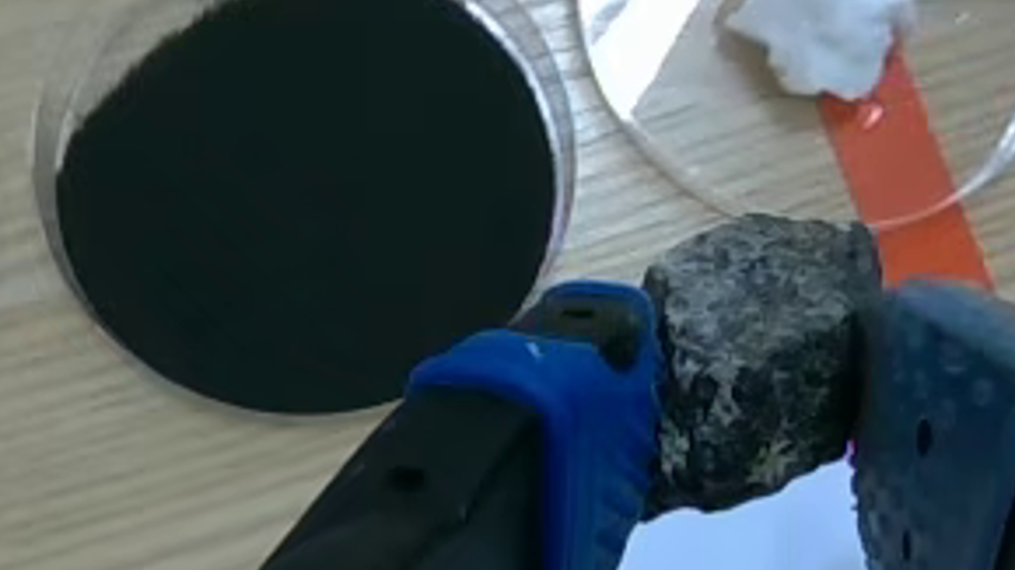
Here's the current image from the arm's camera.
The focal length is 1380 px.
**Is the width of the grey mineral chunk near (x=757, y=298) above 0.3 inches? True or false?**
True.

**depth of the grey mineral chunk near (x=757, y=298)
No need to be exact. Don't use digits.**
Six inches.

